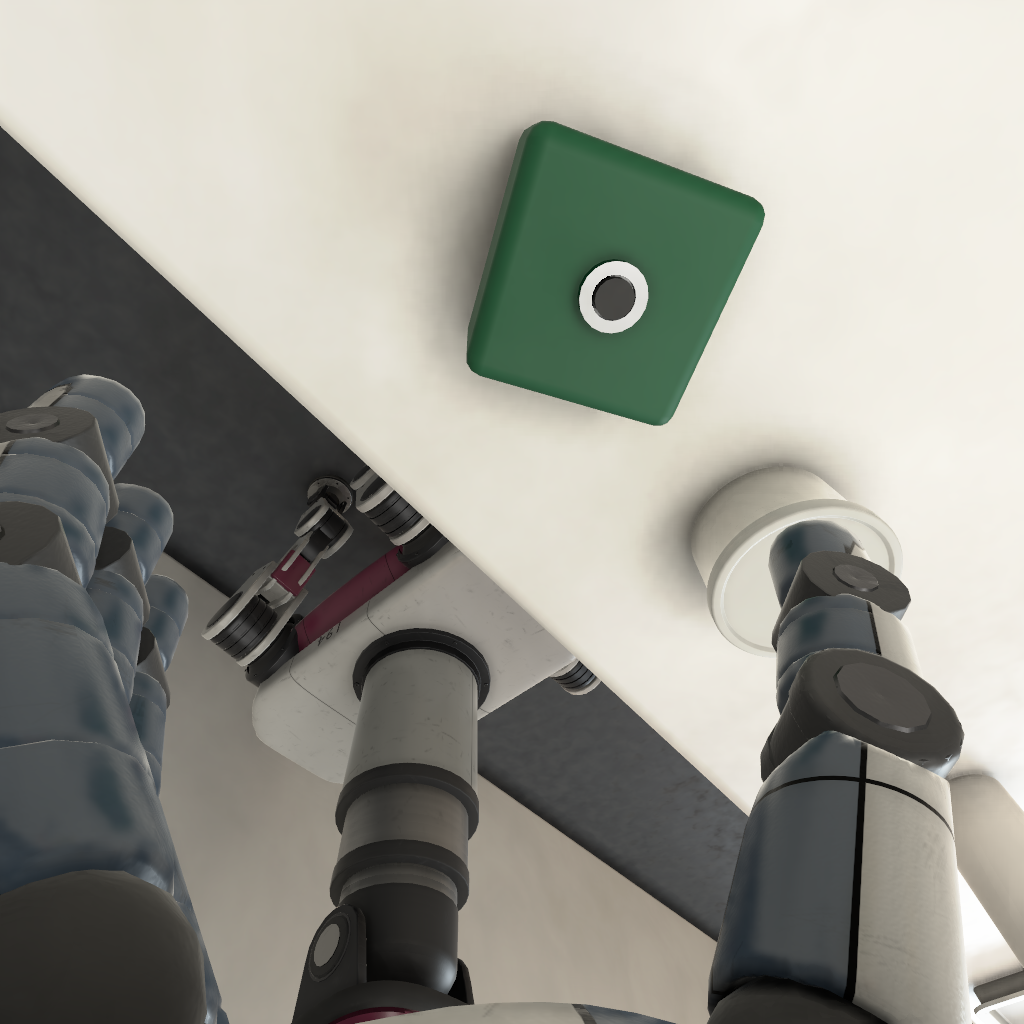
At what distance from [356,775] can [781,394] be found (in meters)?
0.592

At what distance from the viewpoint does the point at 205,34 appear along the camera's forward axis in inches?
9.71

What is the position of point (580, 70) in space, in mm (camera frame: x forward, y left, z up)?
(259, -29, 188)

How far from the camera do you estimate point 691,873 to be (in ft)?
7.274

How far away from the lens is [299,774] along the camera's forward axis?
50.04 inches

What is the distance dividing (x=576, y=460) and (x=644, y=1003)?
6.728 ft

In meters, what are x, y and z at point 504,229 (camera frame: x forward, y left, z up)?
(0.238, 0.003, 0.110)

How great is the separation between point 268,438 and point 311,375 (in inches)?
40.91

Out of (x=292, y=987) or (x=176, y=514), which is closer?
(x=292, y=987)

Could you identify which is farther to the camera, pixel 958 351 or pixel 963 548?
pixel 963 548

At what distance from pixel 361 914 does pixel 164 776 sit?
0.690 meters

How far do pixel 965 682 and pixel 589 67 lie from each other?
1.625 feet

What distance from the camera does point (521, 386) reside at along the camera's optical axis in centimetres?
27.0

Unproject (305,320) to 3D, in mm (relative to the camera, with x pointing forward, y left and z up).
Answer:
(306, 104, 96)

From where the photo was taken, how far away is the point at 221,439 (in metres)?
1.270

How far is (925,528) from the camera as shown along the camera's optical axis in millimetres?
390

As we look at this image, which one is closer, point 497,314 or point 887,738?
point 887,738

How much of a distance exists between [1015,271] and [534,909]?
177.0 centimetres

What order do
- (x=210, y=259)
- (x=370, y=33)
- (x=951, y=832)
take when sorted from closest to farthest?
1. (x=951, y=832)
2. (x=370, y=33)
3. (x=210, y=259)

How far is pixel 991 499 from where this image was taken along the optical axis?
1.251 ft

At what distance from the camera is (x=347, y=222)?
28.4 centimetres

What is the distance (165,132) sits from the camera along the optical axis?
263 millimetres

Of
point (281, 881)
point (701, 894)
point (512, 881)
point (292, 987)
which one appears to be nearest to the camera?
point (292, 987)
